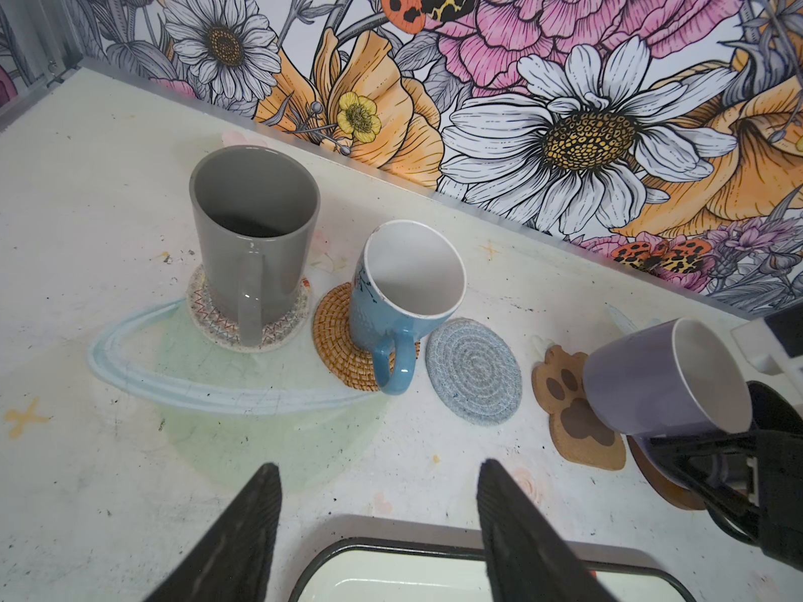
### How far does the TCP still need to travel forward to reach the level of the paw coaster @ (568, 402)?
Roughly 214 millimetres ahead of the tips.

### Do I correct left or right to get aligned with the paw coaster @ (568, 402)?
For the paw coaster @ (568, 402), it's right.

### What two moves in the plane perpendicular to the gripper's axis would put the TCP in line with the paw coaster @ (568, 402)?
Move the gripper 207 millimetres to the right and 179 millimetres down.

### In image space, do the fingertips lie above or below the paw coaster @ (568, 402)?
In the photo, the fingertips are below the paw coaster @ (568, 402).

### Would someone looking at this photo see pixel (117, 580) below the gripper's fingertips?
Yes.

